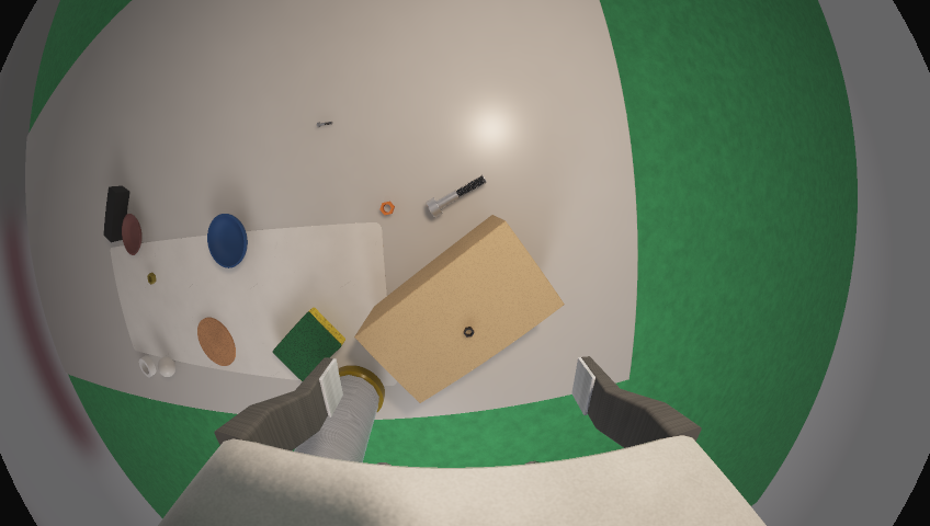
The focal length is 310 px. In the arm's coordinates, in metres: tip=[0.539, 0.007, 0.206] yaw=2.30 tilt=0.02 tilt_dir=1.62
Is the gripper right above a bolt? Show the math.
Bolt: pixel (453, 196)
Where the gripper would land: (453, 274)
Error right in the picture ~ 0.001 m
Error up in the picture ~ 0.074 m
Picture right, in the arm's axes = (cos(yaw), sin(yaw)) = (cos(2.30), sin(2.30)) = (-0.666, 0.746)
Picture up, in the arm's axes = (-sin(yaw), cos(yaw)) = (-0.746, -0.666)
Move = error right * picture right + error up * picture up = 0.001 * (-0.666, 0.746) + 0.074 * (-0.746, -0.666) = (-0.056, -0.049) m
Target = tip + move = (0.539, 0.007) + (-0.056, -0.049) = (0.483, -0.042) m
Length of the move = sqrt((-0.056)**2 + (-0.049)**2) = 0.074 m
Lined up (within 0.02 m)? 0.074 >= 0.02, so no
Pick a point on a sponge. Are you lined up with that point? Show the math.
Sponge: pixel (308, 344)
Where the gripper would land: (453, 274)
Error right in the picture ~ -0.206 m
Error up in the picture ~ -0.123 m
Picture right, in the arm's axes = (cos(yaw), sin(yaw)) = (cos(2.30), sin(2.30)) = (-0.666, 0.746)
Picture up, in the arm's axes = (-sin(yaw), cos(yaw)) = (-0.746, -0.666)
Move = error right * picture right + error up * picture up = -0.206 * (-0.666, 0.746) + (-0.123) * (-0.746, -0.666) = (0.229, -0.072) m
Target = tip + move = (0.539, 0.007) + (0.229, -0.072) = (0.768, -0.065) m
Length of the move = sqrt(0.229**2 + (-0.072)**2) = 0.240 m
Lined up (within 0.02 m)? 0.240 >= 0.02, so no
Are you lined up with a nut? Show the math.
Nut: pixel (392, 207)
Where the gripper would land: (453, 274)
Error right in the picture ~ -0.076 m
Error up in the picture ~ 0.062 m
Picture right, in the arm's axes = (cos(yaw), sin(yaw)) = (cos(2.30), sin(2.30)) = (-0.666, 0.746)
Picture up, in the arm's axes = (-sin(yaw), cos(yaw)) = (-0.746, -0.666)
Move = error right * picture right + error up * picture up = -0.076 * (-0.666, 0.746) + 0.062 * (-0.746, -0.666) = (0.004, -0.098) m
Target = tip + move = (0.539, 0.007) + (0.004, -0.098) = (0.543, -0.091) m
Length of the move = sqrt(0.004**2 + (-0.098)**2) = 0.098 m
Lined up (within 0.02 m)? 0.098 >= 0.02, so no
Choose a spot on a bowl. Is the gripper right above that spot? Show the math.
Bowl: pixel (227, 240)
Where the gripper would land: (453, 274)
Error right in the picture ~ -0.344 m
Error up in the picture ~ 0.026 m
Picture right, in the arm's axes = (cos(yaw), sin(yaw)) = (cos(2.30), sin(2.30)) = (-0.666, 0.746)
Picture up, in the arm's axes = (-sin(yaw), cos(yaw)) = (-0.746, -0.666)
Move = error right * picture right + error up * picture up = -0.344 * (-0.666, 0.746) + 0.026 * (-0.746, -0.666) = (0.210, -0.274) m
Target = tip + move = (0.539, 0.007) + (0.210, -0.274) = (0.749, -0.267) m
Length of the move = sqrt(0.210**2 + (-0.274)**2) = 0.345 m
Lined up (within 0.02 m)? 0.345 >= 0.02, so no
